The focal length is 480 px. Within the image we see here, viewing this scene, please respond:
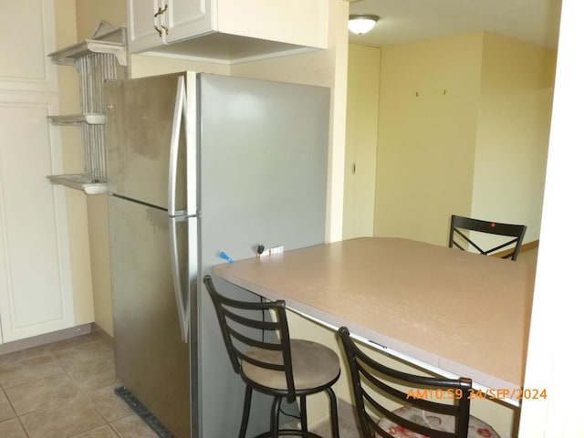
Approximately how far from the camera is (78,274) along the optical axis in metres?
3.32

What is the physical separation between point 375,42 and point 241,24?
3405 mm

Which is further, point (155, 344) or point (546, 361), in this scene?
point (155, 344)

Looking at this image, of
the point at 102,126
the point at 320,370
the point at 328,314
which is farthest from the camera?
the point at 102,126

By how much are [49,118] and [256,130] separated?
178 cm

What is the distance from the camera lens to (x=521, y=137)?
5418 millimetres

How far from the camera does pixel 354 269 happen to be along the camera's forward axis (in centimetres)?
185

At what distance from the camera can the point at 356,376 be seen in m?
1.24

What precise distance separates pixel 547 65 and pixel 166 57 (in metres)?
4.82

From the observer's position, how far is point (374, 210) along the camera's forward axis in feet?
18.1

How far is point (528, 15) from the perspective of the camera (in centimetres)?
386

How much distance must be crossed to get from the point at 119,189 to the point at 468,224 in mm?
1744

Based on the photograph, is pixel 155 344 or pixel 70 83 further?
pixel 70 83

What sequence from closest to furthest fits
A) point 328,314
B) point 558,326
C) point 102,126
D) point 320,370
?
point 558,326 → point 328,314 → point 320,370 → point 102,126

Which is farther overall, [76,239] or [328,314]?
[76,239]

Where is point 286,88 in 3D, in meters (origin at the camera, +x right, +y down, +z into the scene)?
(-0.02, -0.54, 2.01)

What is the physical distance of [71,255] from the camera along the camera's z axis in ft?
10.7

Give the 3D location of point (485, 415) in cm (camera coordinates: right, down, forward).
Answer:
(71, 72, 176)

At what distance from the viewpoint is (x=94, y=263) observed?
331cm

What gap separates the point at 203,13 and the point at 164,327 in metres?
1.31

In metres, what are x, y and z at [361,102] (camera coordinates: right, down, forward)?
(0.74, -1.24, 5.13)

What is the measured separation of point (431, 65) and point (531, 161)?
1864 mm

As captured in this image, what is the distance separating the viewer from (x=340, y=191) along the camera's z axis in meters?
2.32
